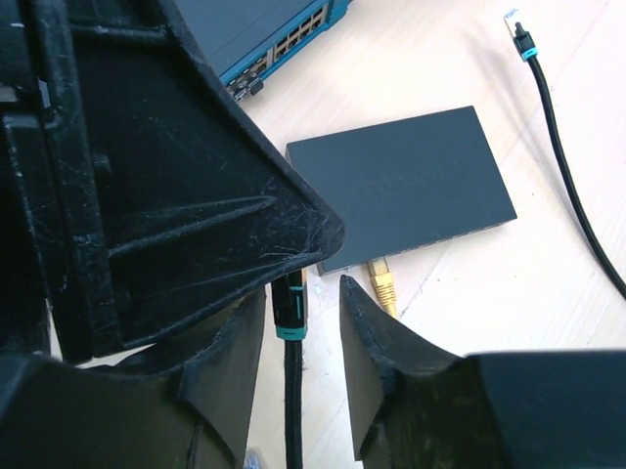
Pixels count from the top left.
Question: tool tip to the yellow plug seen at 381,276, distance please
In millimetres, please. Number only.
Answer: 139

